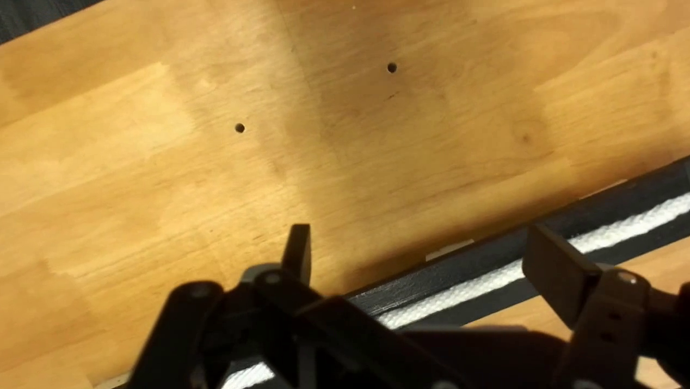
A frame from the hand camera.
Distance of the spot at pixel column 480, row 288 from camera < 20 centimeters? Write 1 for yes and 0 for no. 0
What's the z-distance of the spot at pixel column 114, row 59 from the camera, in centimeters? 38.1
From the viewpoint of this shot, is the spot at pixel column 440, row 159 under 21 centimeters away? Write 1 for yes and 0 for no. 0
How much distance separates the camera from the spot at pixel column 494, row 28, in centimeters? 37.9
